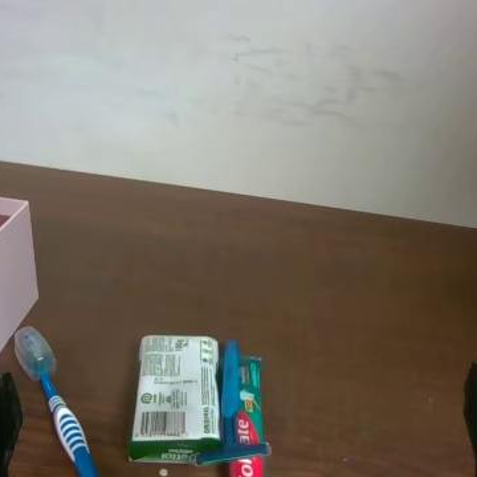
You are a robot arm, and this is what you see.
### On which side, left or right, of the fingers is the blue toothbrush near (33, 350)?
Left.

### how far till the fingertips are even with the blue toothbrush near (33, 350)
About 160 mm.

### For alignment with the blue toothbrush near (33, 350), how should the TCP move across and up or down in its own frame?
131 mm to the left and 119 mm down.

